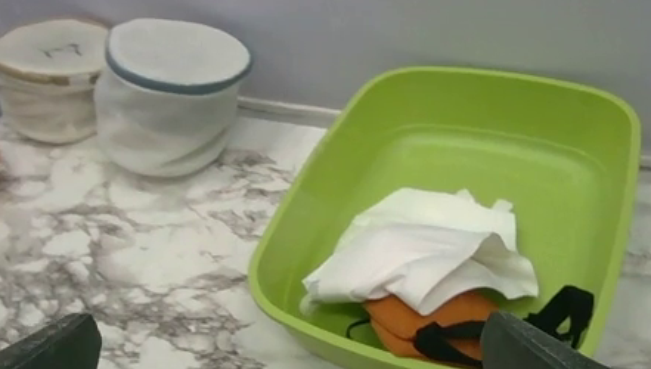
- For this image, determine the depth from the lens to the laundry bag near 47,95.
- approximately 0.777 meters
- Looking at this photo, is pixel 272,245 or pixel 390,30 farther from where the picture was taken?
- pixel 390,30
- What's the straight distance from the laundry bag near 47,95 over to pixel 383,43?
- approximately 0.404 meters
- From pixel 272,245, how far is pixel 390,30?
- approximately 0.293 meters
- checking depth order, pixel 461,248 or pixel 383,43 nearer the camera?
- pixel 461,248
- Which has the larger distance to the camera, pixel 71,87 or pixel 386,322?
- pixel 71,87
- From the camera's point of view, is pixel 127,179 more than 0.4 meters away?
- yes
